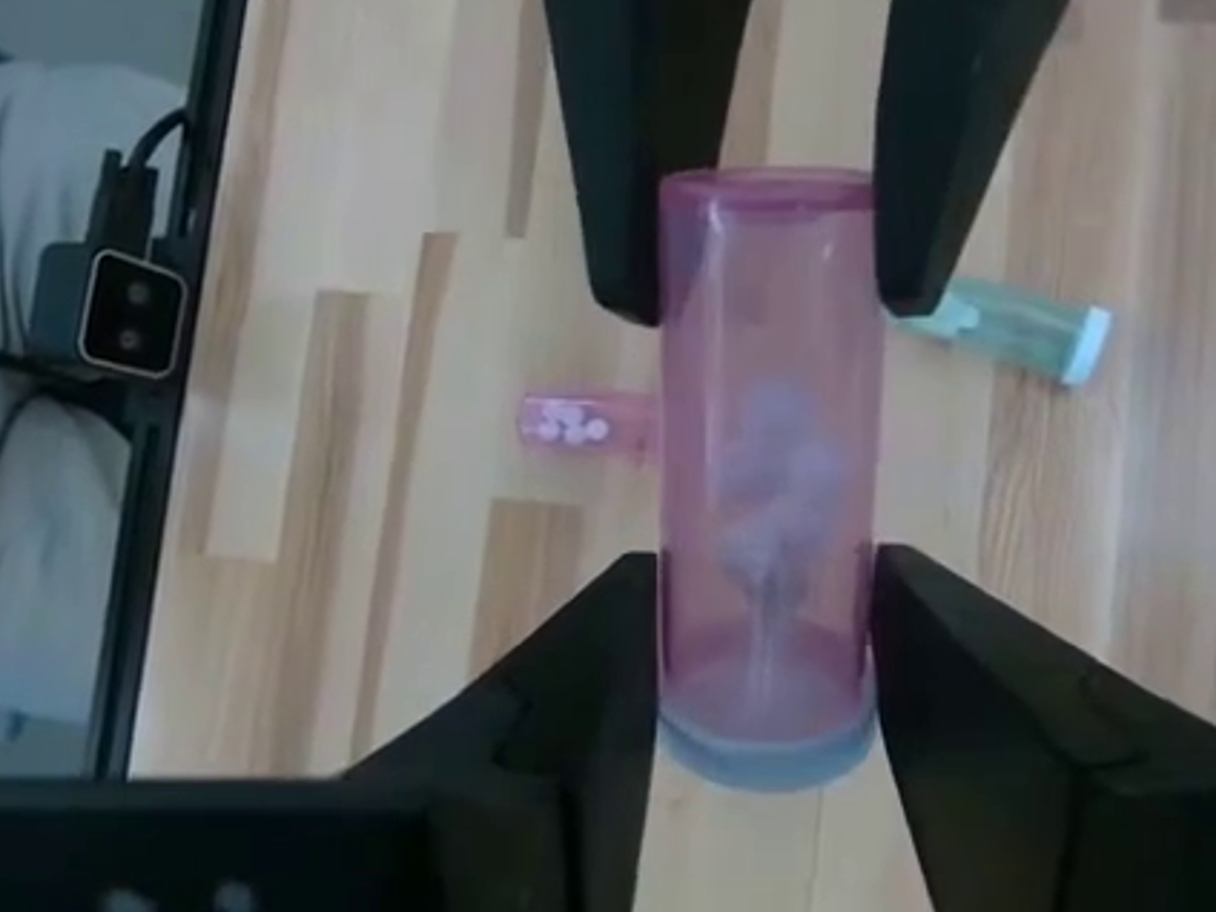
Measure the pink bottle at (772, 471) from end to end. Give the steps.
Physical size ≈ 6.1 cm
Edges: (772, 170), (772, 787)
Size in the image = 787 - 170 = 617 px
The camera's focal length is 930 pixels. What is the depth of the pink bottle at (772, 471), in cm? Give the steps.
Distance = focal length * physical size / size in the image = 930 * 6.1 / 617 = 9.2 cm
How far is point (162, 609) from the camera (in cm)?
37.7
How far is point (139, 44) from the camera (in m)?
1.419
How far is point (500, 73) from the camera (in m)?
0.369
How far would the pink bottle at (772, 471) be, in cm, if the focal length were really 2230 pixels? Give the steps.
Distance = focal length * physical size / size in the image = 2230 * 6.1 / 617 = 22.0 cm
